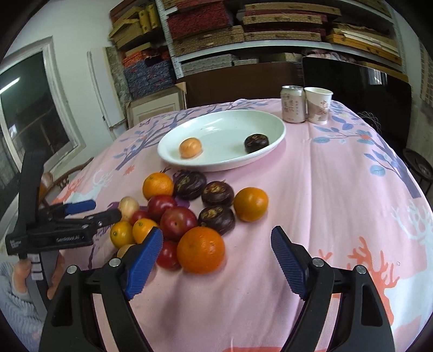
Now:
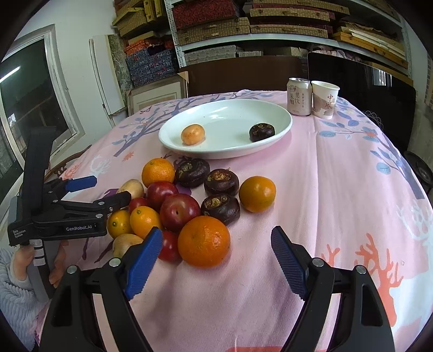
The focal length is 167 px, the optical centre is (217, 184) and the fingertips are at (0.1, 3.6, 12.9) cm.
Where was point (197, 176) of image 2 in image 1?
[194, 188]
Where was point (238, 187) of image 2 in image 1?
[232, 198]
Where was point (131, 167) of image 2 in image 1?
[133, 181]
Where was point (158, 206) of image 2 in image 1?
[158, 218]
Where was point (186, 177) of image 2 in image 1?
[184, 190]
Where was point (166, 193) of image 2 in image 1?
[165, 206]
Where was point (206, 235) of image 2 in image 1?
[202, 244]
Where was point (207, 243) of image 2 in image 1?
[203, 251]
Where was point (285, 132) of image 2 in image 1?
[279, 141]
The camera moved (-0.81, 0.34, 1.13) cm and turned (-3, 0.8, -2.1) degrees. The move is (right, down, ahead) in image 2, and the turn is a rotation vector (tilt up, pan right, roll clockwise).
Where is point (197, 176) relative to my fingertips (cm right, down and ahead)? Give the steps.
In image 1: (194, 188)
Lens distortion: small
Corrected for the turn = (194, 188) rotated by (3, -0.8, 2.1) degrees = (192, 178)
Disparity in x = 192 - 197 = -5 px, too small to triangulate
Depth by eye ≈ 21.2 cm
Right of the camera = (x - centre x) × depth / focal length = (197 - 217) × 21.2 / 167 = -2.5 cm
Down from the camera = (y - centre y) × depth / focal length = (176 - 184) × 21.2 / 167 = -1.0 cm
Offset = (right, down, depth) - fingertips = (-2.5, -1.0, 21.2) - (0.1, 3.6, 12.9) = (-2.6, -4.6, 8.3) cm
Between the fingers? no
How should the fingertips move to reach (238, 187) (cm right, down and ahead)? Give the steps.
In image 1: (232, 198)
Lens distortion: small
Corrected for the turn = (232, 198) rotated by (3, -0.8, 2.1) degrees = (229, 190)
Disparity in x = 229 - 238 = -9 px, too small to triangulate
Depth by eye ≈ 19.6 cm
Right of the camera = (x - centre x) × depth / focal length = (238 - 217) × 19.6 / 167 = 2.5 cm
Down from the camera = (y - centre y) × depth / focal length = (187 - 184) × 19.6 / 167 = 0.4 cm
Offset = (right, down, depth) - fingertips = (2.5, 0.4, 19.6) - (0.1, 3.6, 12.9) = (2.4, -3.2, 6.7) cm
Between the fingers? no
